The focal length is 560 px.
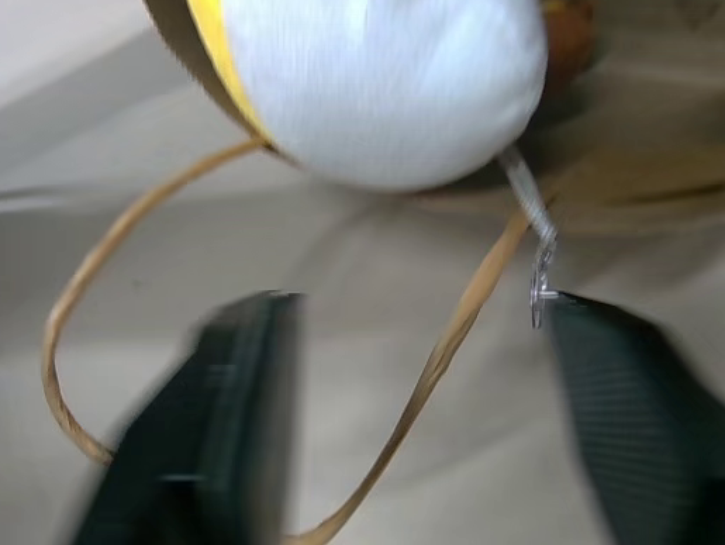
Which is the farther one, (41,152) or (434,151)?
(41,152)

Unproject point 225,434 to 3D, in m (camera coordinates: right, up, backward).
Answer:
(-0.015, -0.017, -0.060)

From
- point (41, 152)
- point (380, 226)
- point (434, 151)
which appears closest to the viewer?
point (434, 151)

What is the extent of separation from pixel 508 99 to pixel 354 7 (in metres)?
0.03

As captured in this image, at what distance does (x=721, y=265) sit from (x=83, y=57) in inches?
12.69

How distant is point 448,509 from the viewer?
0.10 meters

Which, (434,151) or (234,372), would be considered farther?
(434,151)

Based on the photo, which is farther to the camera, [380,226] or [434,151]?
[380,226]

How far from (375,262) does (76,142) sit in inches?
7.03

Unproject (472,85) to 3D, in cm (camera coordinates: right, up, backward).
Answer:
(2.0, 3.4, -9.8)

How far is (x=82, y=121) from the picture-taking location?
0.899ft

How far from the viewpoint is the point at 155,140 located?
245 mm

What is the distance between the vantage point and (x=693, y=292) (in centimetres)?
13.9

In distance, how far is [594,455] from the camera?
81mm

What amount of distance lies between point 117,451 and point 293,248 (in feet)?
0.43

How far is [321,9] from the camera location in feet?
0.31

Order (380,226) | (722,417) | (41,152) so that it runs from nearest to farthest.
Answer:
(722,417), (380,226), (41,152)

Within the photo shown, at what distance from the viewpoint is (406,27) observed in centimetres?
9.5

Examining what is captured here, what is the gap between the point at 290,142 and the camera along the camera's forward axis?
110 mm

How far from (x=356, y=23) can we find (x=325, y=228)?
4.04 inches

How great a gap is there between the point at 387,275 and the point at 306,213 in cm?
4.4

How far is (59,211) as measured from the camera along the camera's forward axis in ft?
0.79

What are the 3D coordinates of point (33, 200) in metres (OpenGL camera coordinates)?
(-0.152, 0.033, -0.252)
